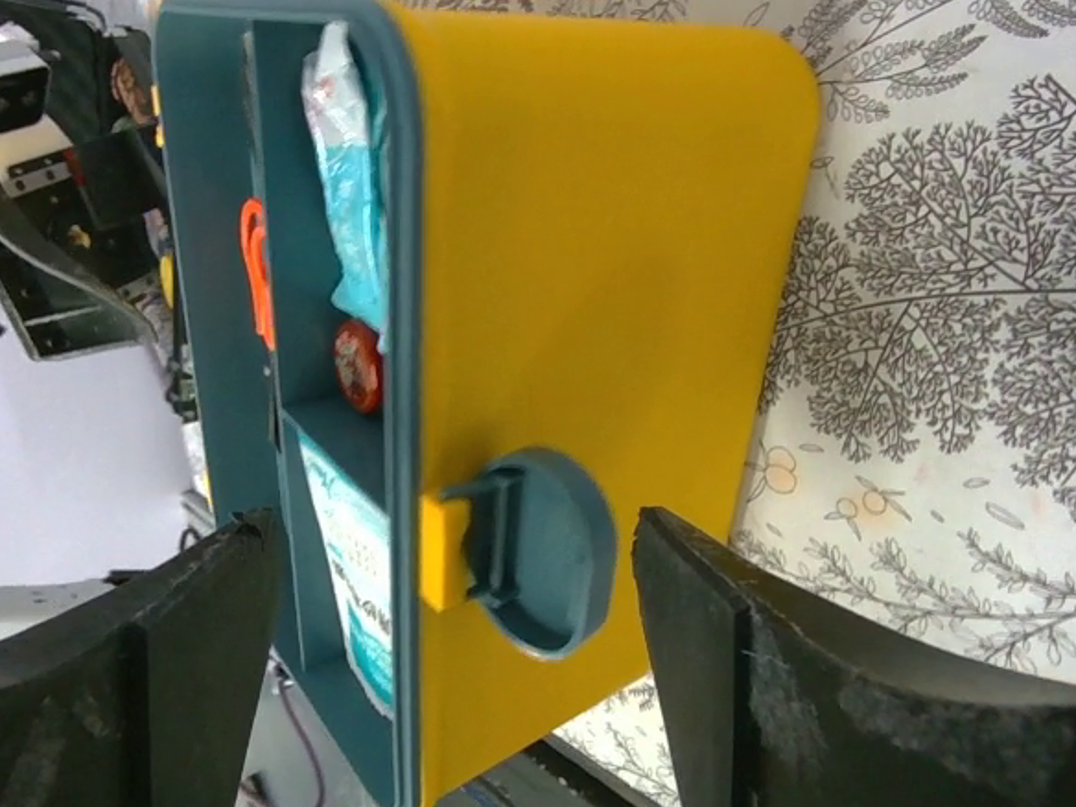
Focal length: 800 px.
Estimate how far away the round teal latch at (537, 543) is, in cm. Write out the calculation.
Physical size ≈ 4.5 cm
Opposite edges: (510, 455), (571, 653)
Size in pixels = sqrt((571 - 510)^2 + (653 - 455)^2) = 207 px
Distance = focal length * physical size / size in pixels = 800 * 4.5 / 207 = 17.4 cm
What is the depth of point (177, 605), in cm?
9.7
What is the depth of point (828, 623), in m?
0.089
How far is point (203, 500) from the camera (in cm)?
96.2
